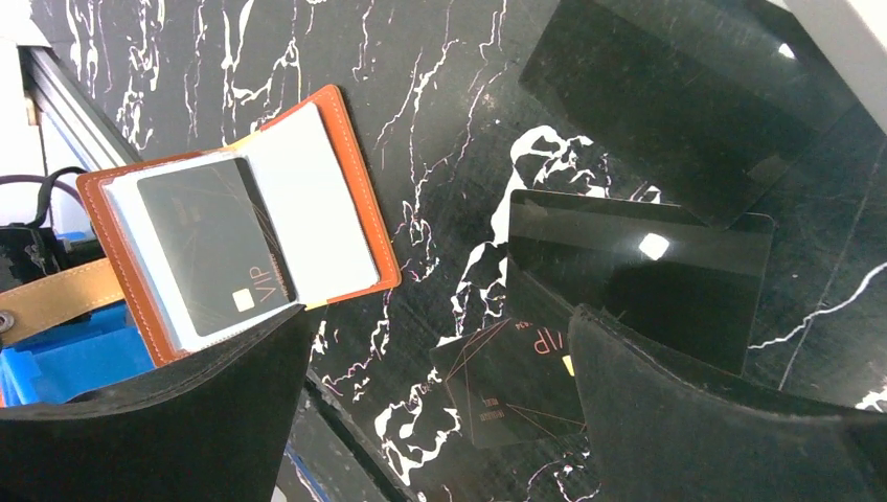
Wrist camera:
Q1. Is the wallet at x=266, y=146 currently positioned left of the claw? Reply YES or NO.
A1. YES

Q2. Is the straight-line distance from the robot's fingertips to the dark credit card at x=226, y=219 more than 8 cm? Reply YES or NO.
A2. YES

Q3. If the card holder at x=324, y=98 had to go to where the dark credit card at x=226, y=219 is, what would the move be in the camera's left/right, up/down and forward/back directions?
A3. Left: 5.8 cm, then down: 5.8 cm, then forward: 1.9 cm

